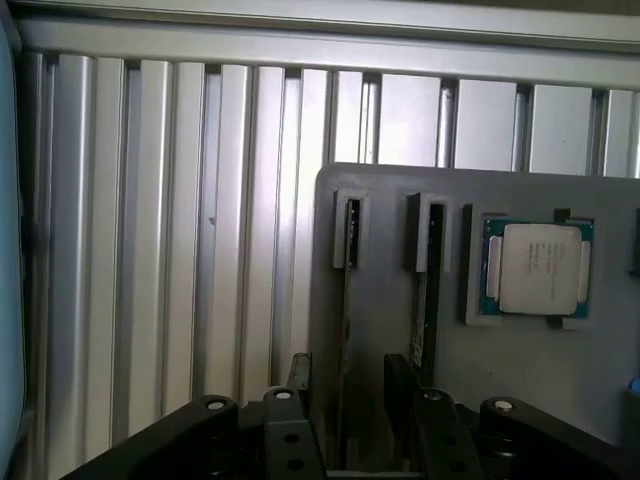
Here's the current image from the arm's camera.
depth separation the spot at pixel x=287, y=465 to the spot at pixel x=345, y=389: 4.6 inches
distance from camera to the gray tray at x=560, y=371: 7.8 inches
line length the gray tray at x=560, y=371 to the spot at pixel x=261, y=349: 6.0 inches
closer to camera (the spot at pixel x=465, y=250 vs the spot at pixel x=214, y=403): The spot at pixel x=214, y=403
